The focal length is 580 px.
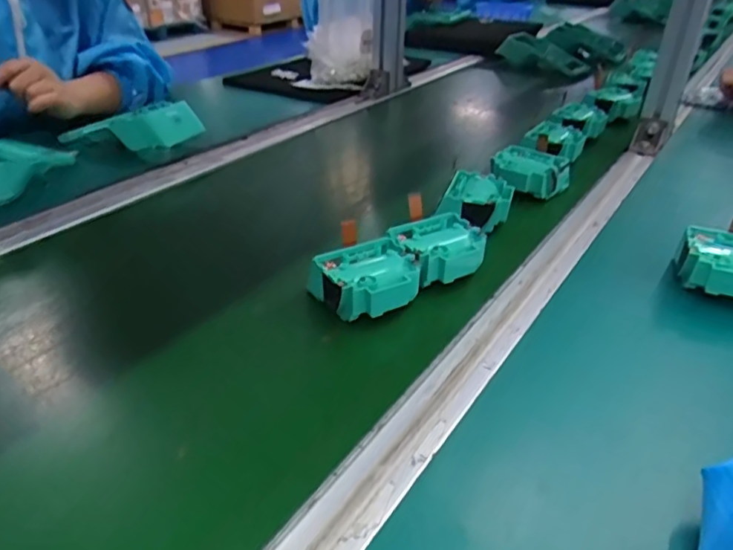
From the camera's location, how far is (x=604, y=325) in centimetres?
86.5

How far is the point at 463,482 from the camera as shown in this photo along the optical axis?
1.04 meters

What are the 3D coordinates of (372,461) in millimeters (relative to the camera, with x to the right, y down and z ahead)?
(3, 109, 340)

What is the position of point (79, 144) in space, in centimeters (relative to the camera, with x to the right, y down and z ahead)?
(-38.9, -17.6, 78.8)

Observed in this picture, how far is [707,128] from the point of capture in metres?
0.91

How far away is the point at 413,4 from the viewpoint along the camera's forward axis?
162.0 centimetres

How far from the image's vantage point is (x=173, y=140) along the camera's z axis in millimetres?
730

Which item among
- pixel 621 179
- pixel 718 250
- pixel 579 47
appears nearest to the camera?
pixel 718 250

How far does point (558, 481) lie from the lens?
1.03 metres

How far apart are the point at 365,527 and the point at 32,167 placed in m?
0.54

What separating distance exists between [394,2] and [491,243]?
59.8 centimetres

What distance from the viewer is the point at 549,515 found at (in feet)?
3.42

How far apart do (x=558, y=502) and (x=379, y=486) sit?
0.84m

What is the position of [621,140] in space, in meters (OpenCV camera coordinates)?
(0.393, -0.207, 0.900)

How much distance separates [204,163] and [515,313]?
0.46 meters

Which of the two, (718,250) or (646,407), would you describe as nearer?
(718,250)

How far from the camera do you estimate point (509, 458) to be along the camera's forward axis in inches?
39.99

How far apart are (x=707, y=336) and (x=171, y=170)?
0.81 metres

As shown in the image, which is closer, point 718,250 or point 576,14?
point 718,250

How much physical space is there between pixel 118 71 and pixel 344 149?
1.307 ft

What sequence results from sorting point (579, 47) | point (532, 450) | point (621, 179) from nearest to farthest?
point (621, 179) < point (532, 450) < point (579, 47)

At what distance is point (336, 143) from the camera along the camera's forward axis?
106.7cm
